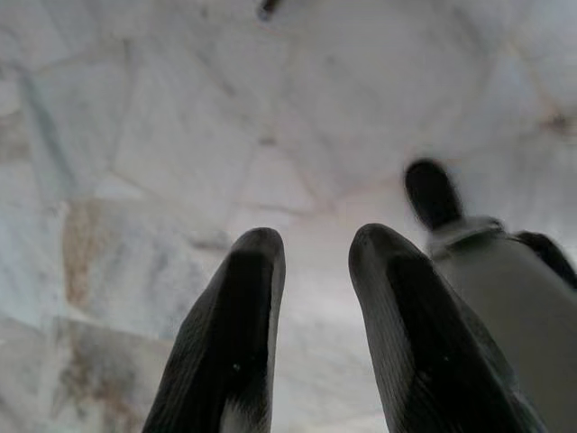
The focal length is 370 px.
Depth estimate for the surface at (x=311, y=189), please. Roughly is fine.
I'd say 27 in.
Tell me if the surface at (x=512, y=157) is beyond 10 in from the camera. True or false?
True
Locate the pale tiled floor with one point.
(x=163, y=135)
